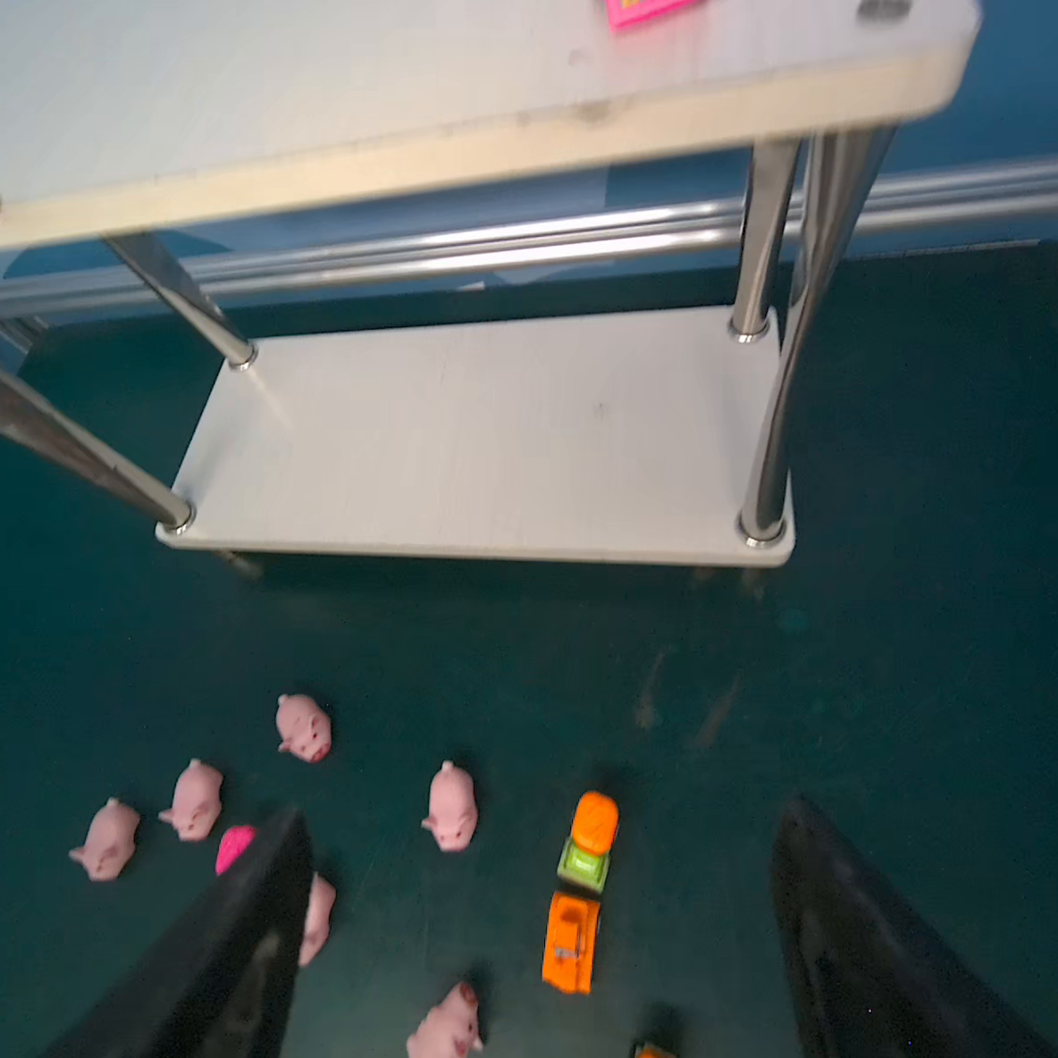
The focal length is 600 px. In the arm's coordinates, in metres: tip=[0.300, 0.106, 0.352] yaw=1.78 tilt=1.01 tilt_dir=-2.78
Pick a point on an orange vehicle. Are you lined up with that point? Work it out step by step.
Orange vehicle: pixel (572, 928)
Where the gripper would land if lowered straight down: (641, 857)
Offset right in the picture: about -0.042 m
Offset up in the picture: about -0.034 m
Picture right, in the arm's axes = (cos(yaw), sin(yaw)) = (cos(1.78), sin(1.78)) = (-0.208, 0.978)
Picture up, in the arm's axes = (-sin(yaw), cos(yaw)) = (-0.978, -0.208)
Move = offset right * picture right + offset up * picture up = -0.042 * (-0.208, 0.978) + (-0.034) * (-0.978, -0.208) = (0.042, -0.034) m
Goal = tip + move = (0.300, 0.106) + (0.042, -0.034) = (0.342, 0.072) m
Distance to move = sqrt(0.042^2 + (-0.034)^2) = 0.054 m
Lined up (within 0.02 m)? 0.054 >= 0.02, so no
